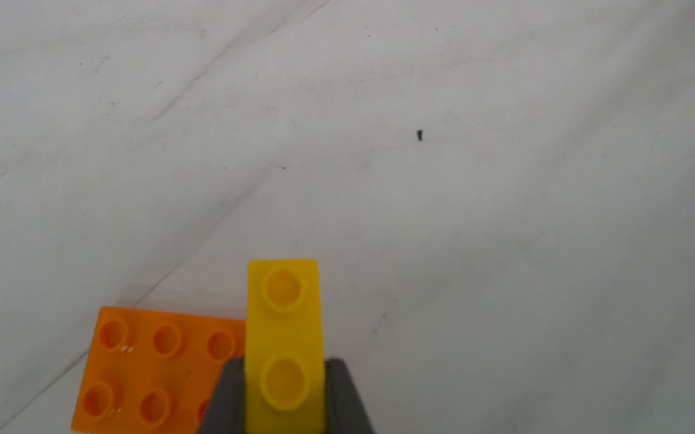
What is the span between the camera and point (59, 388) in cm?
13.3

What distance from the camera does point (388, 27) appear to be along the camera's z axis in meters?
0.19

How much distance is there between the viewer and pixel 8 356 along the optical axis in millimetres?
133

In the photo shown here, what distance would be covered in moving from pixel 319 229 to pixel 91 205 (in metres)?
0.08

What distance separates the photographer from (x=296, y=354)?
3.38 inches

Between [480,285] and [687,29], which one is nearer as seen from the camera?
[480,285]

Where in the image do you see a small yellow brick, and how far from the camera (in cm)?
[285, 309], 8.6 cm

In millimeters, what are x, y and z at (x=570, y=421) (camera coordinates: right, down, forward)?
(63, 54, 151)

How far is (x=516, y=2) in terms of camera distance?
20.1cm

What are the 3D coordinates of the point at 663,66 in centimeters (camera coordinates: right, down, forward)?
(13.0, -6.0, 19.7)

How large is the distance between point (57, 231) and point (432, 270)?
0.13 m

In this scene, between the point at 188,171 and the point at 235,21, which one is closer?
the point at 188,171

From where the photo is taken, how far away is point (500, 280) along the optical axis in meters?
0.16

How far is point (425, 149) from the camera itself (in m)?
0.17

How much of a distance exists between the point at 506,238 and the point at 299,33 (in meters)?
0.11

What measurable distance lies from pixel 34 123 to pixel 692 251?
0.24m

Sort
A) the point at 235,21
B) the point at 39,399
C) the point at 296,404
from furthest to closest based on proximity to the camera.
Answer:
the point at 235,21
the point at 39,399
the point at 296,404

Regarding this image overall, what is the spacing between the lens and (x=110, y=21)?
175mm

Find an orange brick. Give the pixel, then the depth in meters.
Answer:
(146, 370), 0.125 meters
